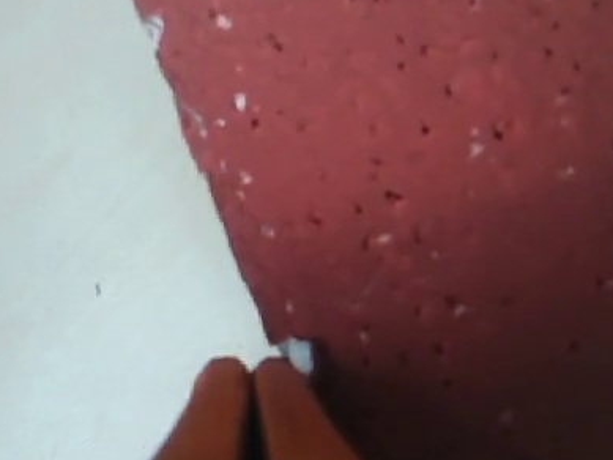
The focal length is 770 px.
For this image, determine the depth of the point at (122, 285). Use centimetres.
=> 19.9 centimetres
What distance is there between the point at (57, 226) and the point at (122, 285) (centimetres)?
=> 2.5 centimetres
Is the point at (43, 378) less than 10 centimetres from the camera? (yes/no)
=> no
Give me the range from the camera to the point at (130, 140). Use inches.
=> 7.9 inches
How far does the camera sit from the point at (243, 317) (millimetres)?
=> 193 millimetres
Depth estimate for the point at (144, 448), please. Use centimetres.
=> 19.8 centimetres
